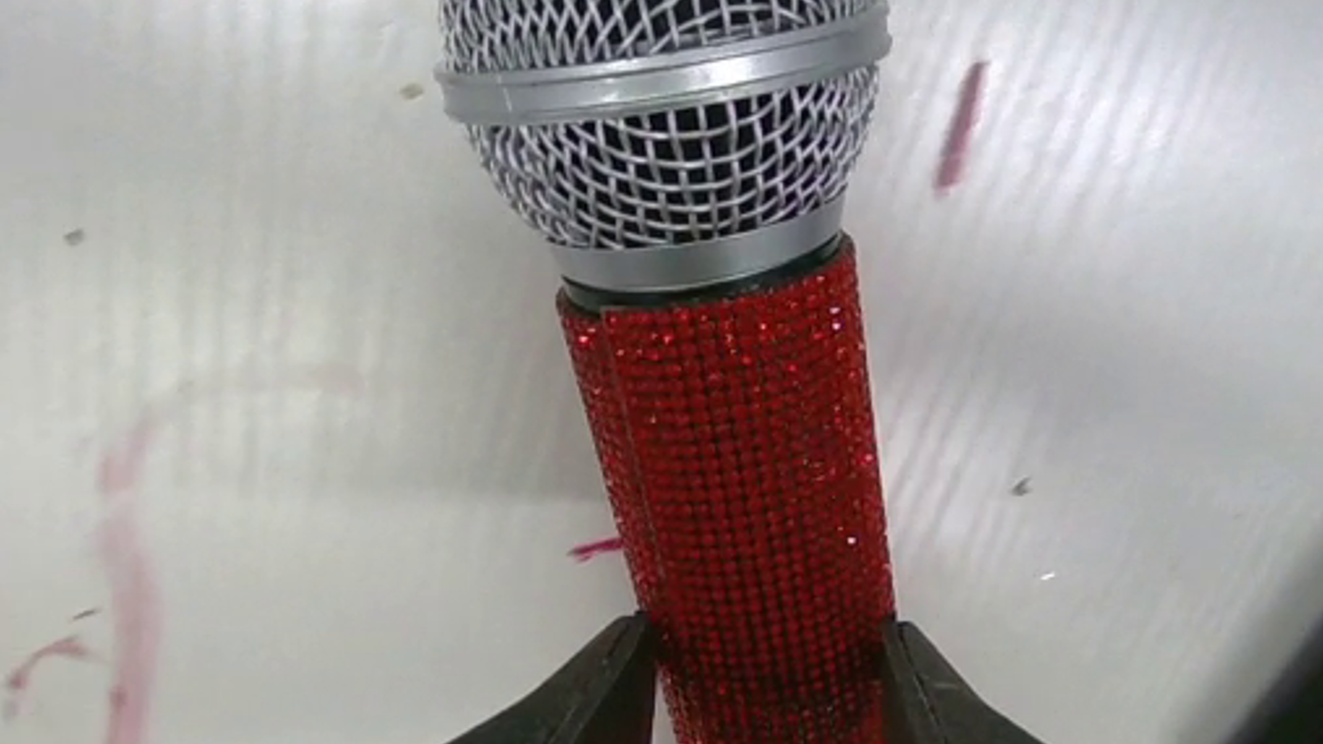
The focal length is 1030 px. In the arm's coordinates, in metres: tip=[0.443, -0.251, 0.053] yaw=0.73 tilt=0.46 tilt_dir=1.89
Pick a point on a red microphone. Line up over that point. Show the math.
Red microphone: at (666, 48)
Spot straight below the gripper: (766, 647)
Gap right in the image ≈ -0.012 m
Gap up in the image ≈ 0.080 m
Image right, in the arm's axes = (cos(yaw), sin(yaw)) = (cos(0.73), sin(0.73)) = (0.745, 0.667)
Image up, in the arm's axes = (-sin(yaw), cos(yaw)) = (-0.667, 0.745)
Move = gap right · image right + gap up · image up = -0.012 · (0.745, 0.667) + 0.080 · (-0.667, 0.745) = (-0.062, 0.052) m
Goal = tip + move = (0.443, -0.251) + (-0.062, 0.052) = (0.381, -0.199) m
Distance to move = √((-0.062)² + 0.052²) = 0.081 m
Lined up before moving (within 0.02 m)? 0.081 ≥ 0.02, so no
